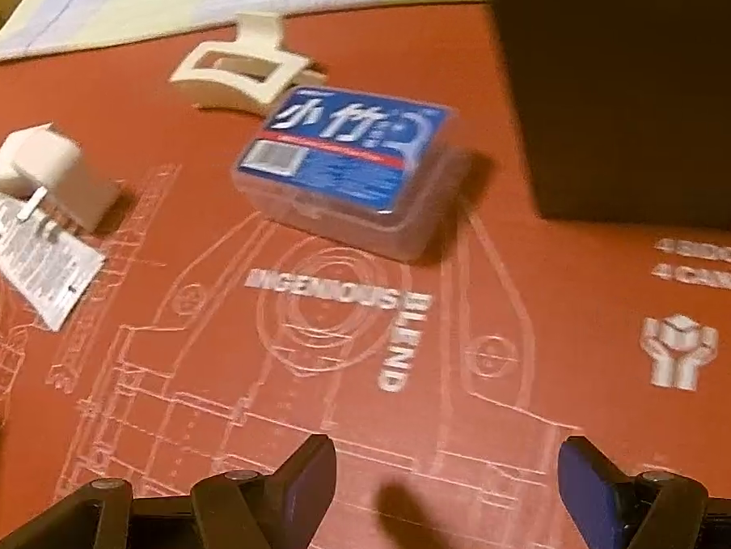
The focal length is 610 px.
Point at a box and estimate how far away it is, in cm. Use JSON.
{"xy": [357, 168], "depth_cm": 20.9}
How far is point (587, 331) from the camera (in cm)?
19.4
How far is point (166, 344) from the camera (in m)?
0.232
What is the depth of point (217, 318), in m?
0.232
